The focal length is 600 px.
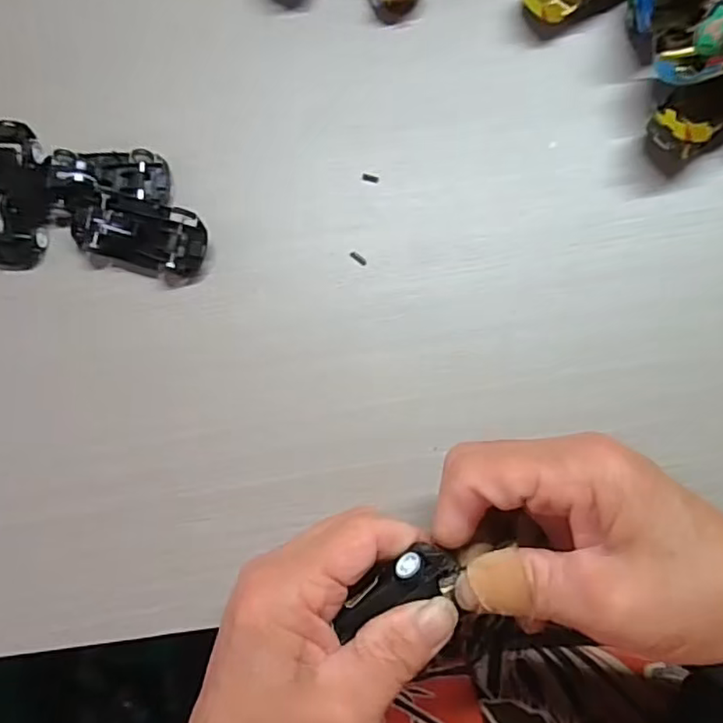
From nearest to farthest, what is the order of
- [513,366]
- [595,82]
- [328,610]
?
[328,610] → [513,366] → [595,82]

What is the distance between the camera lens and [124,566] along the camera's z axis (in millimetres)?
261

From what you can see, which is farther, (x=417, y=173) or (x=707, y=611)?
(x=417, y=173)

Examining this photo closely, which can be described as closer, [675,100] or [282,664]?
[282,664]

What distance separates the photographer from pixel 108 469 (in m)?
0.272

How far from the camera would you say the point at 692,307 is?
10.86 inches

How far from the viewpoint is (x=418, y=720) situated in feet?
0.884

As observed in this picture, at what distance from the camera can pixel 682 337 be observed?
0.897 feet

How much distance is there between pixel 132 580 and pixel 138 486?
0.041 metres

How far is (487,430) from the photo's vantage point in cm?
26.4

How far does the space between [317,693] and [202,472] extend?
12.1cm

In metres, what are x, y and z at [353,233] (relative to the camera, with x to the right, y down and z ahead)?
(-0.004, -0.060, 0.288)

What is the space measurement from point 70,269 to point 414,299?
16.4 centimetres

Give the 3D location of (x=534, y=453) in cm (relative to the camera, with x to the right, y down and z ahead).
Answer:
(5.7, 3.1, 19.5)

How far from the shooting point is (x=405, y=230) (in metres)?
0.288

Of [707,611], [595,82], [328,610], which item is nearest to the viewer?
[707,611]

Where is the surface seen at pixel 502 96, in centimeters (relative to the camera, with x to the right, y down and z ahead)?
(6.8, -12.8, 30.1)

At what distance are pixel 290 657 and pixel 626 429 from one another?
0.173 m

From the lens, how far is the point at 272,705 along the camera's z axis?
17.4cm

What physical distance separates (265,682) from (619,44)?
32.3cm

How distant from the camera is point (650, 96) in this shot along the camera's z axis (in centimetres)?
30.0

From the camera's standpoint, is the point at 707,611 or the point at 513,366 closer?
the point at 707,611

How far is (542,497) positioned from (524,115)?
195 mm
